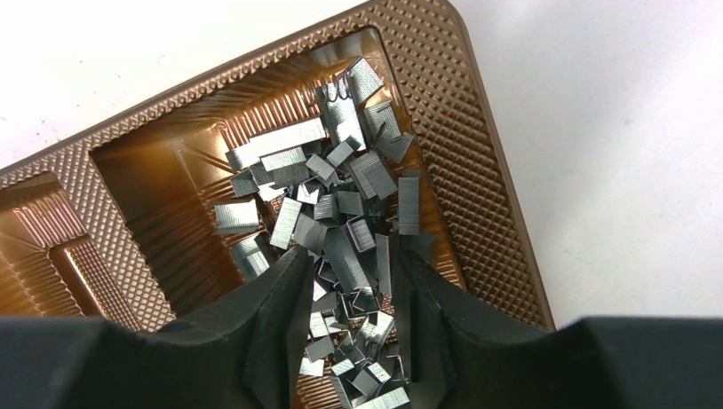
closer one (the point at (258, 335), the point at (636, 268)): point at (258, 335)
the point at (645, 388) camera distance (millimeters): 30
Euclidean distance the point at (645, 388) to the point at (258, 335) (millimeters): 59
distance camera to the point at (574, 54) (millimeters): 138
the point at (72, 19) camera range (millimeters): 157
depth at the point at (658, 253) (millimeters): 154
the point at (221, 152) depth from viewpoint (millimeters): 159
